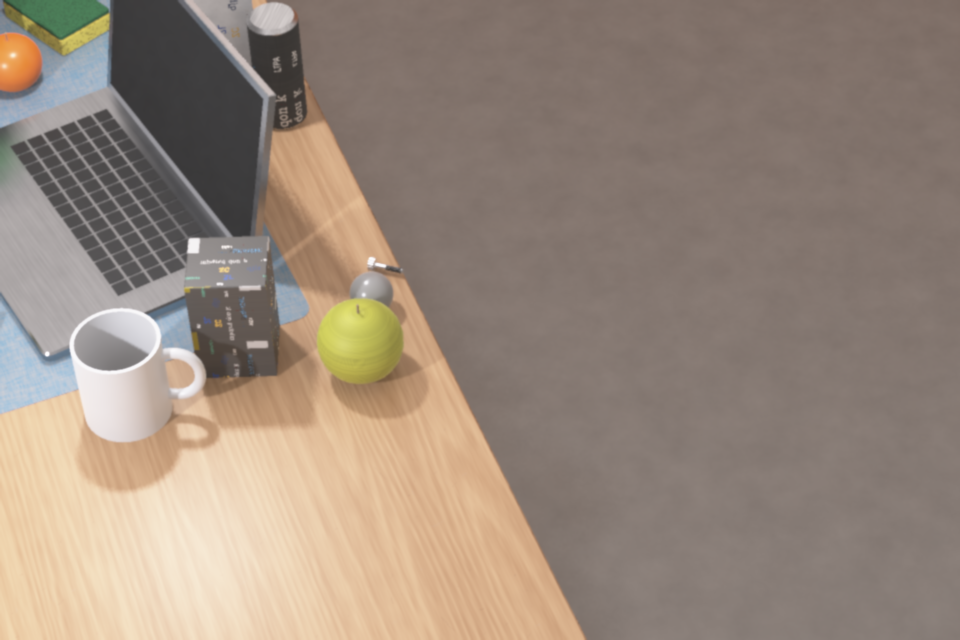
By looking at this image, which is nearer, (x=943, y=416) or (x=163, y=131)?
(x=163, y=131)

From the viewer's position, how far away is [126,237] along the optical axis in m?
2.16

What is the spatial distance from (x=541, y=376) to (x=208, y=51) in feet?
4.08

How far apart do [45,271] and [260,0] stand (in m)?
0.48

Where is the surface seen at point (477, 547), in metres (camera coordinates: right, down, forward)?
(-0.002, 0.199, 1.896)

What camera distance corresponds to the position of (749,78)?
3.70 meters

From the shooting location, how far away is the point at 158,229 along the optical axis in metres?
2.17

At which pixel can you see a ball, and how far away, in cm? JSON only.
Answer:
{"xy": [372, 288], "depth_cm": 206.7}

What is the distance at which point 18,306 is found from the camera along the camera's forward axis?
209.8 centimetres

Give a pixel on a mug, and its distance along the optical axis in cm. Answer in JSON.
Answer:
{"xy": [134, 389], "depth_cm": 194.4}

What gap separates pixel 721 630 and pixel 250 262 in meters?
1.16

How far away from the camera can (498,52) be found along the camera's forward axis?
3766 mm

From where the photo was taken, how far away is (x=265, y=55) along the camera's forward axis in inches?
87.30

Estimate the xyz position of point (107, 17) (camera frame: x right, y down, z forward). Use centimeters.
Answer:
(-41.4, -33.6, 240.3)

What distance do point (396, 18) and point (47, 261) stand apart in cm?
178.5

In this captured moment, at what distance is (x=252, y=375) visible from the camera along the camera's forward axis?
2.04 metres

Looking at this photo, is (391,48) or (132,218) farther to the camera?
(391,48)

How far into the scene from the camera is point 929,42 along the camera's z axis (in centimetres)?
376.3

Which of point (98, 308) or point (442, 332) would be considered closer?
point (98, 308)
